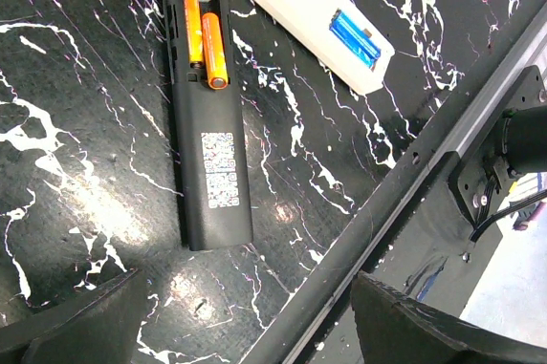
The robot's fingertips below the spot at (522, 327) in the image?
No.
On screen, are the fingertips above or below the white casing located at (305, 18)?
Below.
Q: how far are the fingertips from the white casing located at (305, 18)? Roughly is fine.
17cm.
